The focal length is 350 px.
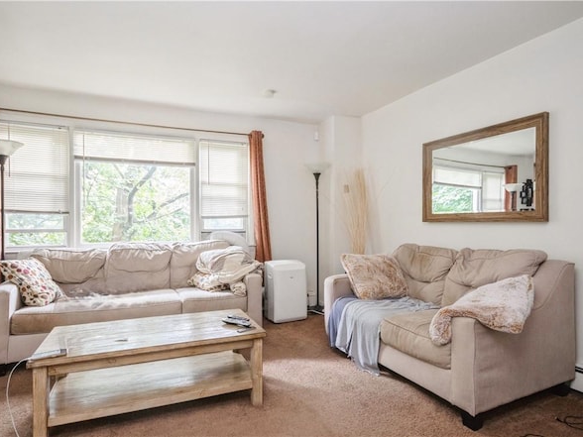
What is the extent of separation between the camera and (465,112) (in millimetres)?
3147

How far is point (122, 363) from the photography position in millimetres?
1843

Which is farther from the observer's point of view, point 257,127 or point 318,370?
point 257,127

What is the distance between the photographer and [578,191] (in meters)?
2.37

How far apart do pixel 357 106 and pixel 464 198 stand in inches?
64.2

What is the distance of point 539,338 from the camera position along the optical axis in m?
2.12

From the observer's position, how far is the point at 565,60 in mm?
2450

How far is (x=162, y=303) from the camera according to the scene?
2.94 m

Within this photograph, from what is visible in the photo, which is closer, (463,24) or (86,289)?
(463,24)

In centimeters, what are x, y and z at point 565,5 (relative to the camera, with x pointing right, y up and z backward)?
(168, 131, -221)

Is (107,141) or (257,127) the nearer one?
(107,141)

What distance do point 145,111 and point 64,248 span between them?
1.68 m

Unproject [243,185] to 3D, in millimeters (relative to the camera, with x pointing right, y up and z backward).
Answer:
(-604, 408, -4375)

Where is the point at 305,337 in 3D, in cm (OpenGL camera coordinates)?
(13, -114, -337)

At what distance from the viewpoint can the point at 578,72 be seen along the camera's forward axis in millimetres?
2384

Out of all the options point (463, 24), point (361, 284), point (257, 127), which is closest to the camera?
point (463, 24)

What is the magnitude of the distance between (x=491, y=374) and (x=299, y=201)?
3.07 metres

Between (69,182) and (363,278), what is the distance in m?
3.08

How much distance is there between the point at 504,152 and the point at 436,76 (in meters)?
0.96

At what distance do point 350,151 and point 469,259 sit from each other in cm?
210

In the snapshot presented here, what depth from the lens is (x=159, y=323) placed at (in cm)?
234

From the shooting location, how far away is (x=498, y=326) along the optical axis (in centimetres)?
183

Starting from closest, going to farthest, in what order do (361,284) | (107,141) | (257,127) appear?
(361,284)
(107,141)
(257,127)
